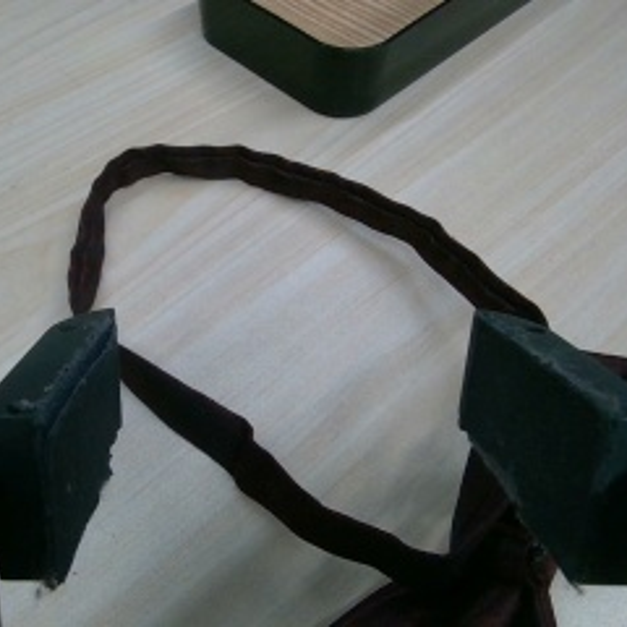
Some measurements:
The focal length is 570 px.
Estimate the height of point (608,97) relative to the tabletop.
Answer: about 0.0 inches
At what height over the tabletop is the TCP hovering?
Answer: about 2.1 inches
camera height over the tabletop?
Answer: about 6.0 inches
